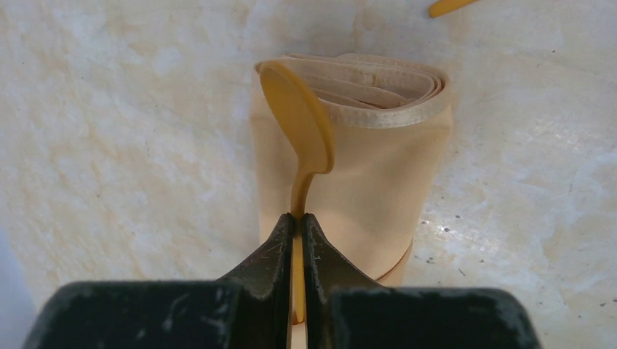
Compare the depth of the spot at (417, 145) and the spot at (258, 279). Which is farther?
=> Of the spot at (417, 145) and the spot at (258, 279), the one farther from the camera is the spot at (417, 145).
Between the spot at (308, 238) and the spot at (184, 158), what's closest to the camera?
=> In the comparison between the spot at (308, 238) and the spot at (184, 158), the closer to the camera is the spot at (308, 238).
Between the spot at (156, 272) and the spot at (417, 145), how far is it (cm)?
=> Straight-line distance, the spot at (417, 145) to the spot at (156, 272): 28.4 centimeters.
